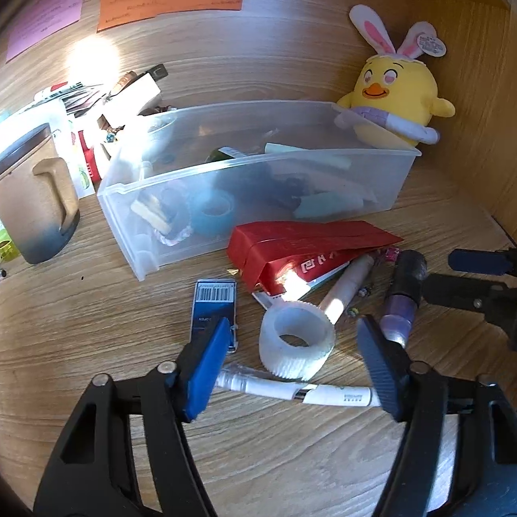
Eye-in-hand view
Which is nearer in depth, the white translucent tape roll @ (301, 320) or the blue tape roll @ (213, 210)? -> the white translucent tape roll
